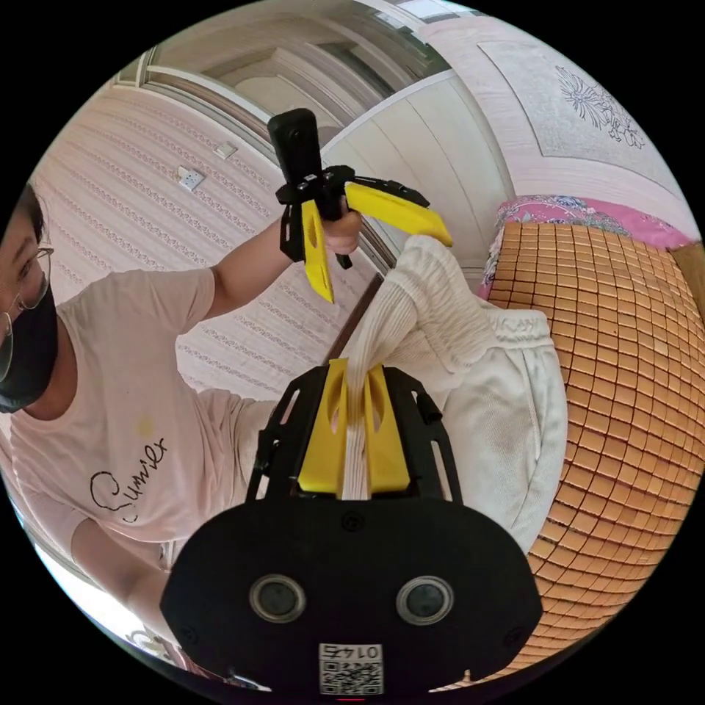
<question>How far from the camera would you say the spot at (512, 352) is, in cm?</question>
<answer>19.4</answer>
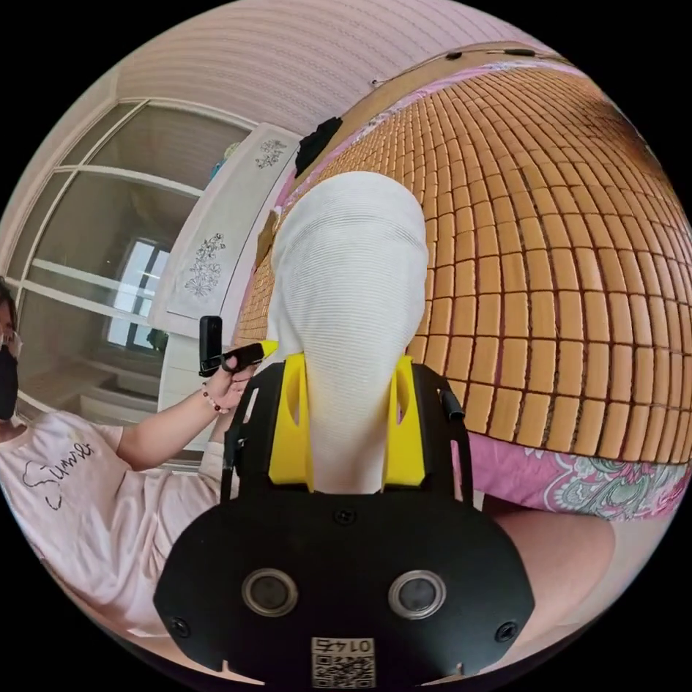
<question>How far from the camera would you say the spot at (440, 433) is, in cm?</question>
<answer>6.9</answer>
